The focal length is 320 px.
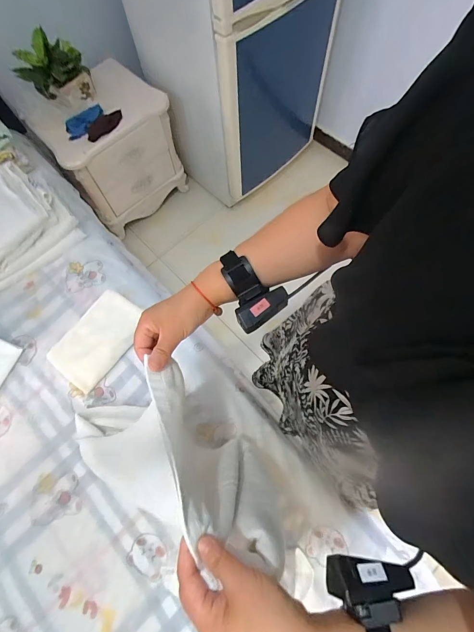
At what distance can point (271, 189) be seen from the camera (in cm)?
149.8

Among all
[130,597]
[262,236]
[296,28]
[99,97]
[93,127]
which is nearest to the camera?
[262,236]

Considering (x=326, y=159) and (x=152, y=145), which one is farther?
(x=326, y=159)

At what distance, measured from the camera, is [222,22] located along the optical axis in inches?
31.39

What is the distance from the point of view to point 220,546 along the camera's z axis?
304 millimetres

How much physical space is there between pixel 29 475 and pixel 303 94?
5.134 ft

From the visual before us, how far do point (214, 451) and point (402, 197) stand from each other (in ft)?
2.011

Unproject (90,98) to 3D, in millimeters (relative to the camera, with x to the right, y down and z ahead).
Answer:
(-518, -768, 1111)

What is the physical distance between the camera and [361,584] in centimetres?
26.3

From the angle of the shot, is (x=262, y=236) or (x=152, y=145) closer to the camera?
(x=262, y=236)

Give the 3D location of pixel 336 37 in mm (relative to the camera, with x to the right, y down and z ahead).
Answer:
(342, -952, 1083)

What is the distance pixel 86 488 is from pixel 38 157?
3.432 feet

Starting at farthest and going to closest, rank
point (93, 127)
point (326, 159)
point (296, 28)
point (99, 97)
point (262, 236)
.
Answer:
point (326, 159) → point (99, 97) → point (93, 127) → point (296, 28) → point (262, 236)

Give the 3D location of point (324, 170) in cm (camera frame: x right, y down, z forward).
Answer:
(42.1, -70.0, 152.5)

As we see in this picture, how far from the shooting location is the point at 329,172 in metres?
1.519

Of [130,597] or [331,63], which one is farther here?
[331,63]

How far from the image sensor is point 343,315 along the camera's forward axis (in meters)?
0.392

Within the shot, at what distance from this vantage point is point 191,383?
77.9 cm

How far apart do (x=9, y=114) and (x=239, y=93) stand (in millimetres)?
800

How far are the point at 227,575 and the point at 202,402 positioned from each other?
496 millimetres

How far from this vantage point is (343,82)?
4.269ft

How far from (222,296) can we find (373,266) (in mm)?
182

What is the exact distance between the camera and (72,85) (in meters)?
1.037
